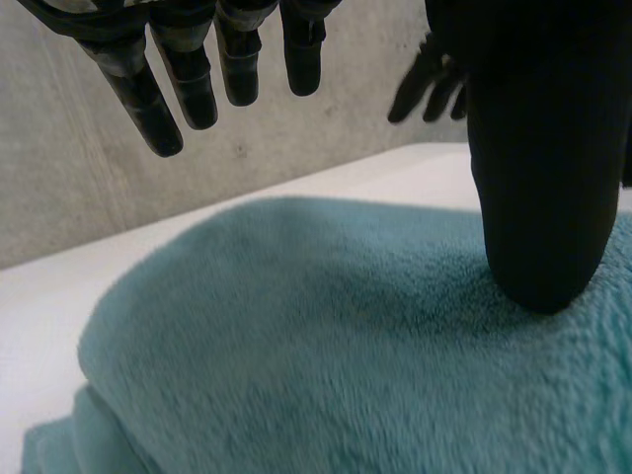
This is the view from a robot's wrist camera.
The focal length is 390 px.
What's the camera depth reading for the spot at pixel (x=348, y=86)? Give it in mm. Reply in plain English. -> I'd say 757 mm.
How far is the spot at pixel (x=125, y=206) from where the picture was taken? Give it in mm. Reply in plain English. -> The depth is 560 mm.
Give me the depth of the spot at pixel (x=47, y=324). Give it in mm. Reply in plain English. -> Roughly 351 mm.
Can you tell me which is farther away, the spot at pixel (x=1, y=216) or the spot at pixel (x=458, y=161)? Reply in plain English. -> Looks like the spot at pixel (x=458, y=161).
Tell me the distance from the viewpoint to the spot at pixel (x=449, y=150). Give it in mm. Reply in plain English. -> Maybe 748 mm.
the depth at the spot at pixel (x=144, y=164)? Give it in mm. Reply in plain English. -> About 565 mm from the camera.
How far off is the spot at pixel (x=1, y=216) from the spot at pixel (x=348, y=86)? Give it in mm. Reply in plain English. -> Roughly 598 mm in a straight line.
